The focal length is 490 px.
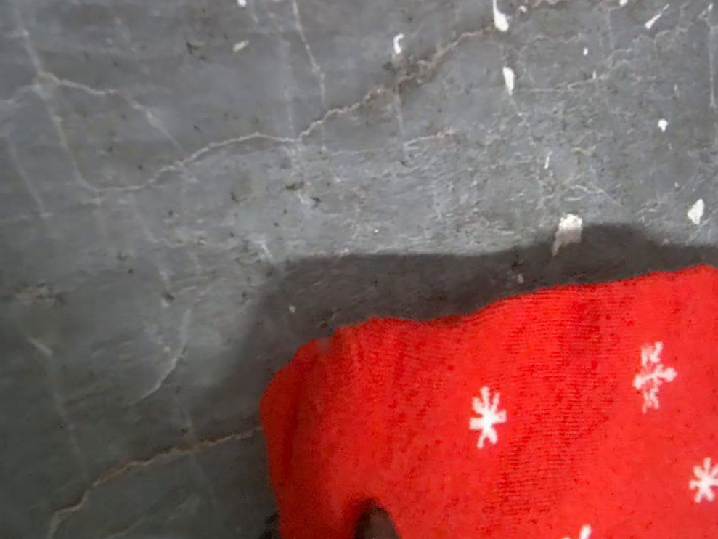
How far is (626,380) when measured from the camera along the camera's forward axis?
0.12 m

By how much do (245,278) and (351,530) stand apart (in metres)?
0.05

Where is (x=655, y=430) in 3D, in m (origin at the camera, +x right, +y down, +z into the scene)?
(0.072, 0.037, 0.124)

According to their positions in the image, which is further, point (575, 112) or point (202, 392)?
point (575, 112)

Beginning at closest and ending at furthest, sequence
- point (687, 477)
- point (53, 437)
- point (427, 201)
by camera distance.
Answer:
1. point (53, 437)
2. point (427, 201)
3. point (687, 477)

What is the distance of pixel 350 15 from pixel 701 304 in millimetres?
108

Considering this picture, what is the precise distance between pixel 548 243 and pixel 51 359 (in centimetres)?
11.0

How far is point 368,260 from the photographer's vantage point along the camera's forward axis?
102 mm

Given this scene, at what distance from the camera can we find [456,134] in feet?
0.36

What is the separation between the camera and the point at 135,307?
0.08m

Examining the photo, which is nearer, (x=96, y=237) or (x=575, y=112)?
(x=96, y=237)

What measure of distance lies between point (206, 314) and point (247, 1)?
55mm

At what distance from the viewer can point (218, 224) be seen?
88 millimetres

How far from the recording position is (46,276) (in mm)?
76

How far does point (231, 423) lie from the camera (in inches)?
3.58

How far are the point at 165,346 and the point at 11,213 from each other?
3.1cm

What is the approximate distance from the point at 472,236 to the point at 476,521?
5.7cm

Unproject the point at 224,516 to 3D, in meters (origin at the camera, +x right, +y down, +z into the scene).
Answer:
(-0.026, 0.044, 0.091)

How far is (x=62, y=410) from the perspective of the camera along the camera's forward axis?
0.08 m

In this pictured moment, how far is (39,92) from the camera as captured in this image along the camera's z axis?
75mm

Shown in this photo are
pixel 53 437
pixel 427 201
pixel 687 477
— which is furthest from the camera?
pixel 687 477

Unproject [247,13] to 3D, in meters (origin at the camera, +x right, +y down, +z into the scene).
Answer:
(-0.021, -0.044, 0.089)
